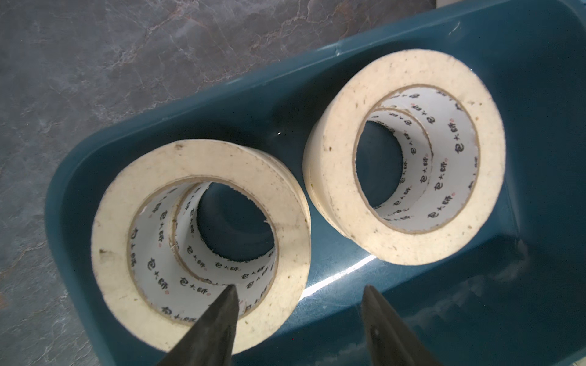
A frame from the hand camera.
the roll at (416, 92) distance to camera: 0.122 m
the roll at (416, 92) grasp width: 0.116 m
